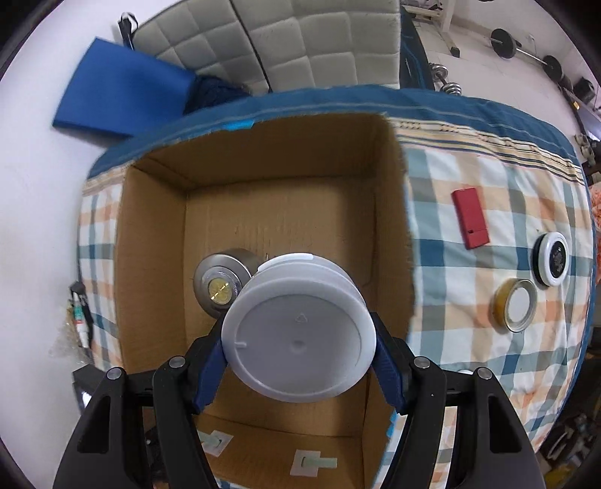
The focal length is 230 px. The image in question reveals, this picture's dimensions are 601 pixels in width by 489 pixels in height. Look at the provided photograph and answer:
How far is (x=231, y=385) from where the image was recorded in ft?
0.888

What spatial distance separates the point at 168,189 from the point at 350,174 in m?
0.230

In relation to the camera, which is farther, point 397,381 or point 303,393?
point 303,393

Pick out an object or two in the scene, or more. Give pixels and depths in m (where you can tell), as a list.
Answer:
- open cardboard box [150, 263]: 0.230 m
- white-ringed black disc [554, 259]
- plaid cloth [470, 338]: 0.215 m
- red flat case [471, 218]: 0.219 m
- silver round tin [221, 286]: 0.219 m
- gold-rimmed lid [514, 305]

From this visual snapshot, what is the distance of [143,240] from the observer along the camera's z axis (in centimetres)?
22.1

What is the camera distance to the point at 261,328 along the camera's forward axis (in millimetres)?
91

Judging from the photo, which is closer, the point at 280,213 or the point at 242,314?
the point at 242,314

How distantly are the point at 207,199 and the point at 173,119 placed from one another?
1.601ft

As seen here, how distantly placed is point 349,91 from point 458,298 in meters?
0.304

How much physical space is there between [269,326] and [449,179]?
0.272m

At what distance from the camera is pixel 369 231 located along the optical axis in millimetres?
249

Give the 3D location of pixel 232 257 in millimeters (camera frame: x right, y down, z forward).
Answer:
(-64, 4, 219)

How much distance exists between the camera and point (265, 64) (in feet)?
1.431

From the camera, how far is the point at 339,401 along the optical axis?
24.2 cm

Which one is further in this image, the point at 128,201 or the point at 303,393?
the point at 128,201

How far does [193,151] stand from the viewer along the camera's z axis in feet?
0.632

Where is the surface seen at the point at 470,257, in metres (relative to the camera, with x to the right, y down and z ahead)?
(0.209, 0.005, 0.223)

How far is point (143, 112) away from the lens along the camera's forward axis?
0.455 metres
